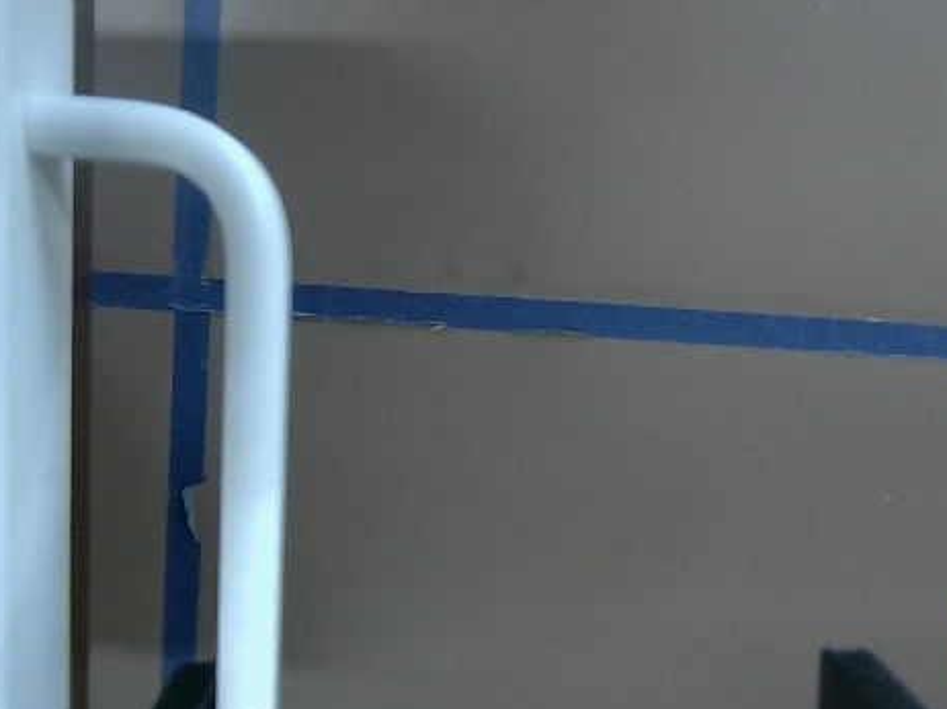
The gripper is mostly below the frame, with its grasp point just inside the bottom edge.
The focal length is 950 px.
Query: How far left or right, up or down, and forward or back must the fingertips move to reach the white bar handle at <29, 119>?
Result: left: 2.5 in, then up: 3.5 in, then back: 1.3 in
